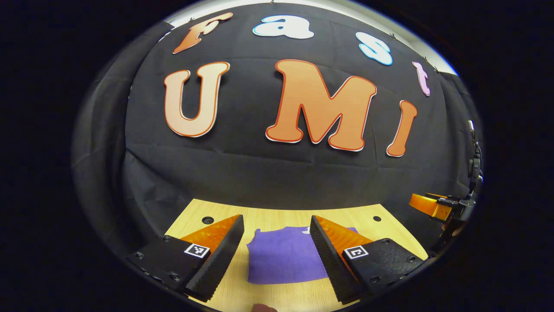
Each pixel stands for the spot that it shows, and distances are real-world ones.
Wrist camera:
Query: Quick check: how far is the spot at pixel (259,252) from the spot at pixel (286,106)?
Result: ~58.6 cm
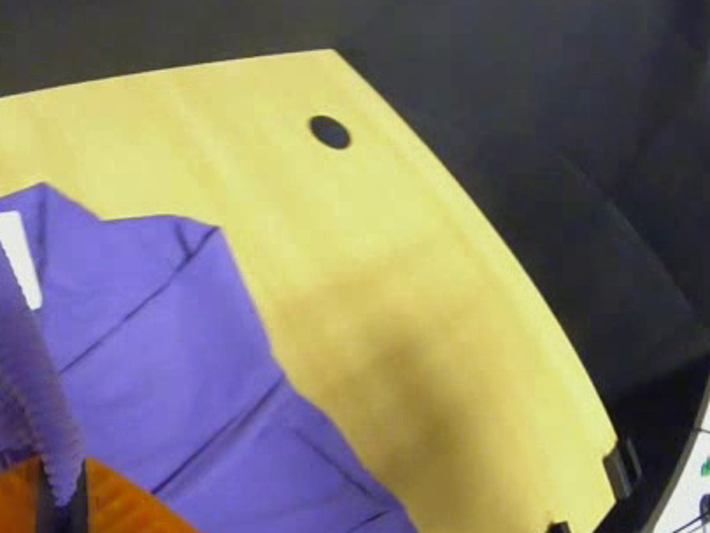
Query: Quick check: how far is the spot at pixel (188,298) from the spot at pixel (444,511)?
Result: ~30.8 cm
